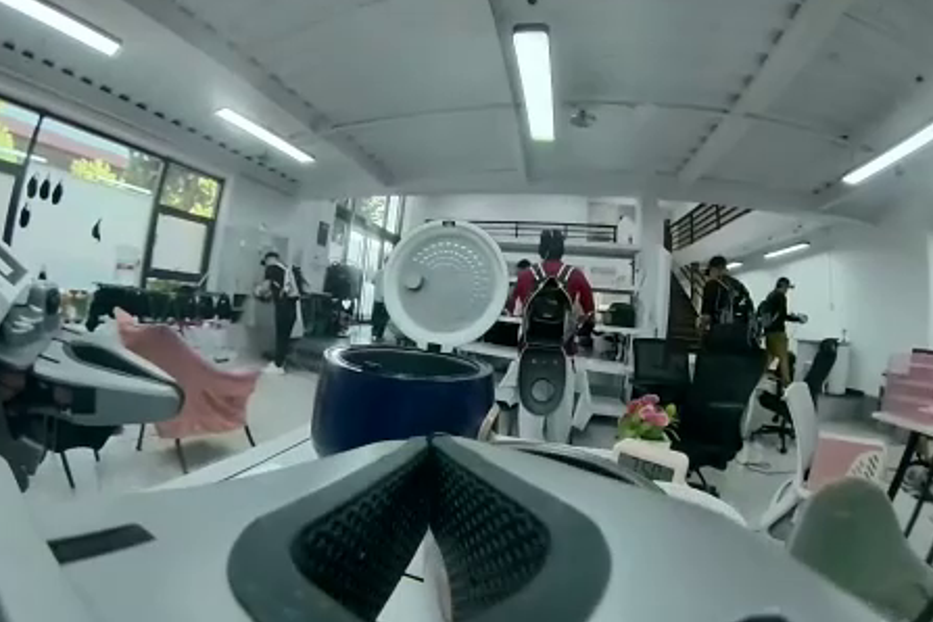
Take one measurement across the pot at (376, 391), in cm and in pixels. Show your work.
True span ≈ 25.2 cm
Edge pixels: (317, 402), (493, 384)
Apparent span = √((493 − 317)² + (402 − 384)²) = 177 px
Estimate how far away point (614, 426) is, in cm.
265.9
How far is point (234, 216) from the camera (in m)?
3.982
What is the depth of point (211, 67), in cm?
200.4
